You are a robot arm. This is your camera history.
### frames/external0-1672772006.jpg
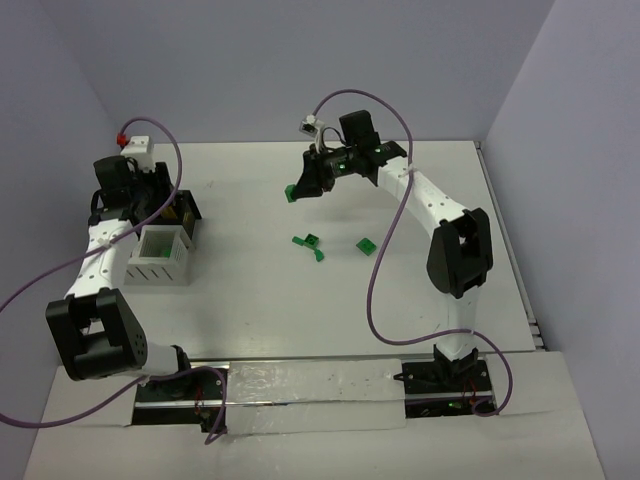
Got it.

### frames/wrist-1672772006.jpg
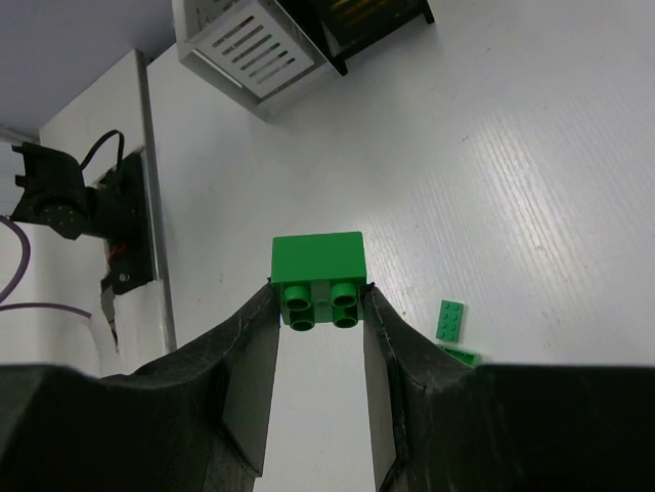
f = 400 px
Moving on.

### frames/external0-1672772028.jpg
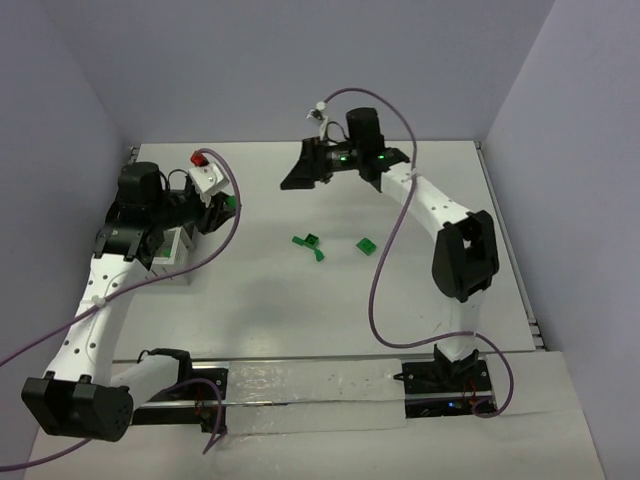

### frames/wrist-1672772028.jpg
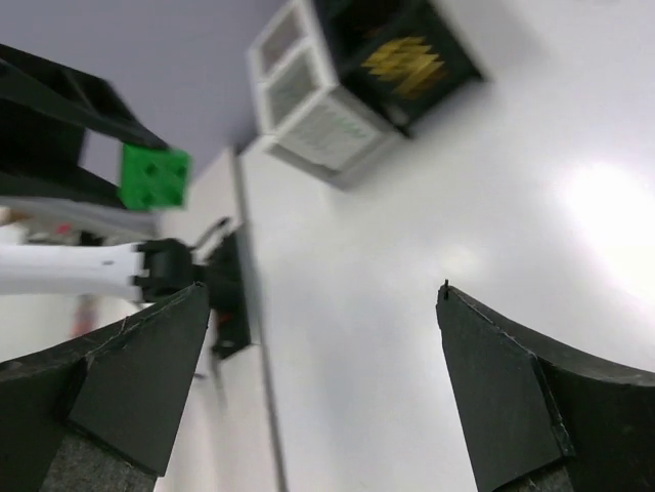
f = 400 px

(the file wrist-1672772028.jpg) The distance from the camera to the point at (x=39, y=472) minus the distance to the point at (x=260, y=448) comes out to -42 cm.
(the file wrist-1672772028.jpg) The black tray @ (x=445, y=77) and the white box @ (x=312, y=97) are 15 cm apart.
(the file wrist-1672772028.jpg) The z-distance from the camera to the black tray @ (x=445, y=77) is 44 cm.
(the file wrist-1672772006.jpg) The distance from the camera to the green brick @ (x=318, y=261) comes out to 14 cm.
